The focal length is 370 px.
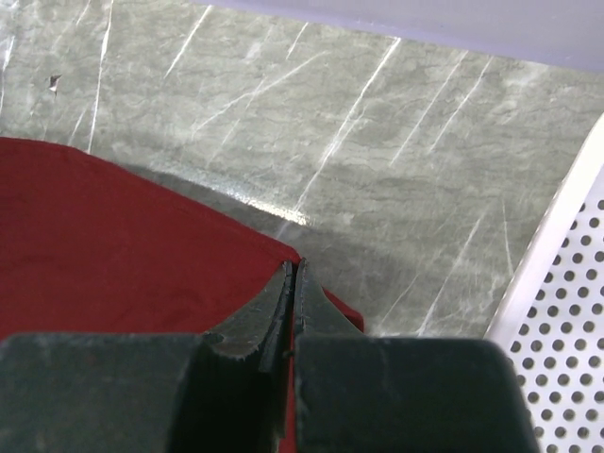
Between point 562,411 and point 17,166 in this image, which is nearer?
point 562,411

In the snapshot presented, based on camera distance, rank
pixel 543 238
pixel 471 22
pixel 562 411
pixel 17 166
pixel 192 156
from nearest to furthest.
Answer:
pixel 543 238 → pixel 562 411 → pixel 471 22 → pixel 192 156 → pixel 17 166

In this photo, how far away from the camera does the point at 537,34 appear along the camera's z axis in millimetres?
238

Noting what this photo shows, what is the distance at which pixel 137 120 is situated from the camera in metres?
0.30

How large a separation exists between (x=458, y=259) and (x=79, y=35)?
355 mm

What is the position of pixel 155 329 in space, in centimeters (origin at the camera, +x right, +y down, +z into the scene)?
(-11.8, 8.1, 28.3)

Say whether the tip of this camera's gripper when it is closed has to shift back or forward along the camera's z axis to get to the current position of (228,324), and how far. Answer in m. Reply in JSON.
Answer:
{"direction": "back", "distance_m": 0.063}

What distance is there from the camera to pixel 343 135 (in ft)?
0.87

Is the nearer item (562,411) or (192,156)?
(562,411)

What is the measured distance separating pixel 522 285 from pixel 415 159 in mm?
121

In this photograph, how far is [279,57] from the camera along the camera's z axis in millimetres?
276

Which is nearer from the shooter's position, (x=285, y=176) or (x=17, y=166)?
(x=285, y=176)

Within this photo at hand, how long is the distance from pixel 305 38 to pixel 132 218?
0.619 feet

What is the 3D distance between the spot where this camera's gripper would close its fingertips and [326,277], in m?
0.12

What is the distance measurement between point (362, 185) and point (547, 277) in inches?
5.13

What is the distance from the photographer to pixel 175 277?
277 mm

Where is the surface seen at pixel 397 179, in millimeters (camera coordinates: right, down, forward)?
(61, -31, 255)

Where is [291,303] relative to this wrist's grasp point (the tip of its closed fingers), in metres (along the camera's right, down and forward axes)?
(0.000, 0.004, -0.042)

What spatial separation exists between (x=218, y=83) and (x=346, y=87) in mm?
100

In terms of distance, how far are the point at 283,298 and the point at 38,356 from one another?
73mm

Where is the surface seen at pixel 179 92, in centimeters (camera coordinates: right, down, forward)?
(-10.3, -10.5, 29.2)

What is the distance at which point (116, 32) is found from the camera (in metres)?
0.31

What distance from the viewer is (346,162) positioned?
0.26 m

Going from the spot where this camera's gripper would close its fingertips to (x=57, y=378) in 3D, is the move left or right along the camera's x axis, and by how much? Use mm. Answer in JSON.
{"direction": "left", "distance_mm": 17}

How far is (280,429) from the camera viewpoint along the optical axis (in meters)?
0.08

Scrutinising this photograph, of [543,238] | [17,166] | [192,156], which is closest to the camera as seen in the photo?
[543,238]

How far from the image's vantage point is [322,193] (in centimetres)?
26.5
